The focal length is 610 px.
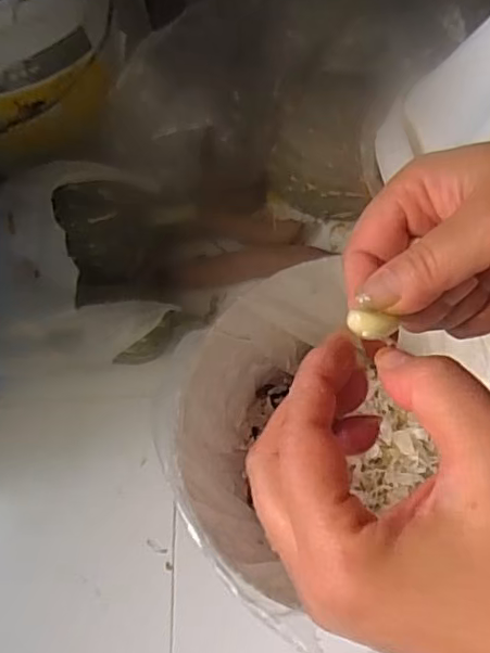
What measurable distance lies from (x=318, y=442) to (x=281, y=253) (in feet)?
1.766

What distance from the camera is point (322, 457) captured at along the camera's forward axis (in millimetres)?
174

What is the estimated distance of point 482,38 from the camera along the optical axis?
402 mm

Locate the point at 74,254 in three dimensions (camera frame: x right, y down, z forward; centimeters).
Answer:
(-16.8, -7.4, 62.2)

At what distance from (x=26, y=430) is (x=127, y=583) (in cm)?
20.3

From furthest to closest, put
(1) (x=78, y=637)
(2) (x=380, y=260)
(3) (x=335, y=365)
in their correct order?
(1) (x=78, y=637), (2) (x=380, y=260), (3) (x=335, y=365)

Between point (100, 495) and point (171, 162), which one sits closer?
point (171, 162)

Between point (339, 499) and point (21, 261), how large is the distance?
1.796ft

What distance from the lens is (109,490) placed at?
0.686 meters

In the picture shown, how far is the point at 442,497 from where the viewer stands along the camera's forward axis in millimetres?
166

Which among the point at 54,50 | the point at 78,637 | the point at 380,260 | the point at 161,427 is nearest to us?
the point at 380,260

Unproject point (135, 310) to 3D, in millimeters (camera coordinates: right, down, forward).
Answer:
(-110, -18, 632)

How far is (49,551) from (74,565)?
0.035 metres

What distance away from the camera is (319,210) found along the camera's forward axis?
0.646 meters

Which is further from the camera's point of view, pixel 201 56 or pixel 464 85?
pixel 201 56

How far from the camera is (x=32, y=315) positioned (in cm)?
62.2

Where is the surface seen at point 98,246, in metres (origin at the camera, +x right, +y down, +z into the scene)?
(-0.146, -0.082, 0.625)

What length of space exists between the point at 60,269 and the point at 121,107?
16.9 cm

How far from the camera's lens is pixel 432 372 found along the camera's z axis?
174 mm

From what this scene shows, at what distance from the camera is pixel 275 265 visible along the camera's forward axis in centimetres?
70.3

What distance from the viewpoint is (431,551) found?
0.518 feet

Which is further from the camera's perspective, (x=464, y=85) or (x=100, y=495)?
(x=100, y=495)
